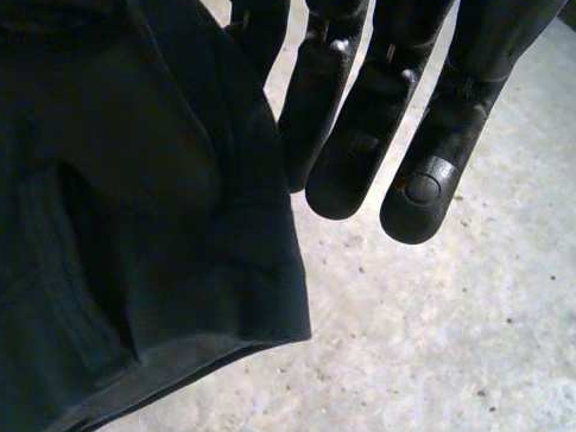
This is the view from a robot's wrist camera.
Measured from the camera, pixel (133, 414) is 495 millimetres away.
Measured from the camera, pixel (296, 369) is 573 millimetres away.
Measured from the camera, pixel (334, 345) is 603 millimetres away.
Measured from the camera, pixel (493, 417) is 625 millimetres away.
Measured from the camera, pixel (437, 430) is 592 millimetres away.
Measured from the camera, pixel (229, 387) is 540 millimetres away.
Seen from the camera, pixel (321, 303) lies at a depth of 626 millimetres.
